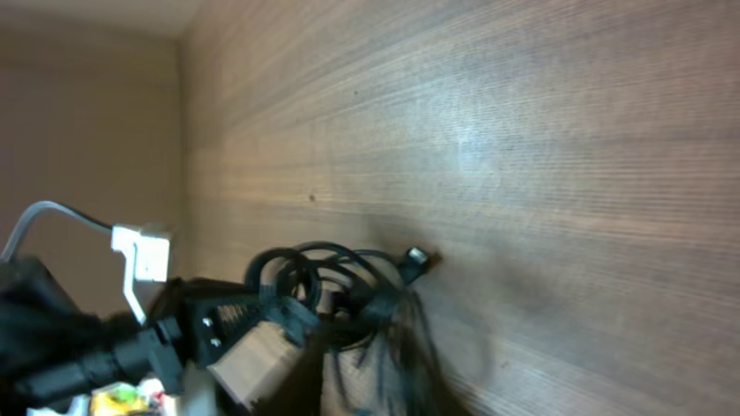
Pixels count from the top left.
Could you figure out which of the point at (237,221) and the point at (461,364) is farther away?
point at (237,221)
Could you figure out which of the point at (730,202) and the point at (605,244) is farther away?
point at (605,244)
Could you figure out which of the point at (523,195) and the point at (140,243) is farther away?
point at (140,243)
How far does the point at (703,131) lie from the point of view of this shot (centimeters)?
17.5
